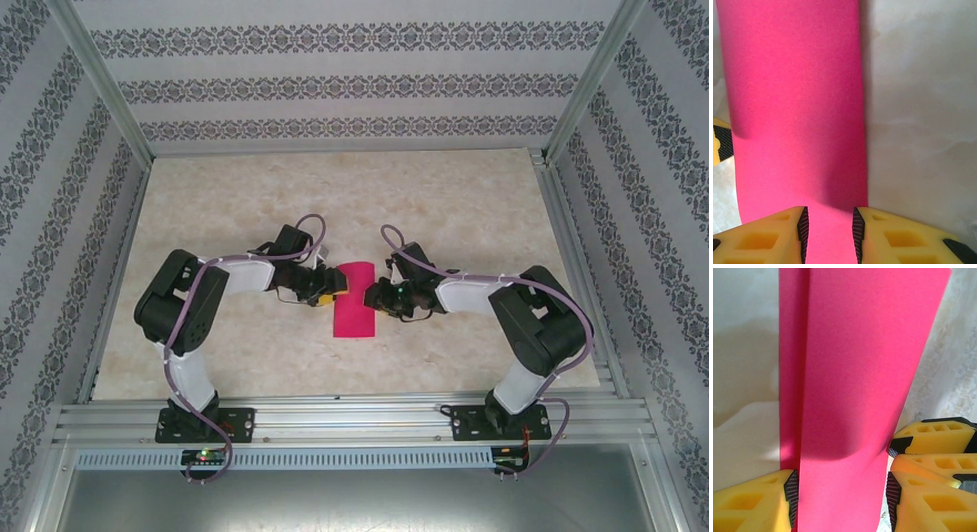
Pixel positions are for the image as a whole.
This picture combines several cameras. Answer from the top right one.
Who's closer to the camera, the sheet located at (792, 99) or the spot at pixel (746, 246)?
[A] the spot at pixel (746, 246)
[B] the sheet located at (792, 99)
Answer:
A
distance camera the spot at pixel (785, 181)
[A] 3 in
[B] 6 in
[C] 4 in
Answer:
C
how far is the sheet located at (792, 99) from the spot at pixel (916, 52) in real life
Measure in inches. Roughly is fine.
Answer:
2 in.
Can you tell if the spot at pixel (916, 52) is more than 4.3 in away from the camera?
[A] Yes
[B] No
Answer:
B
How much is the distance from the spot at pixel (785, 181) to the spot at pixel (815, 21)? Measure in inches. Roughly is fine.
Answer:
3 in.
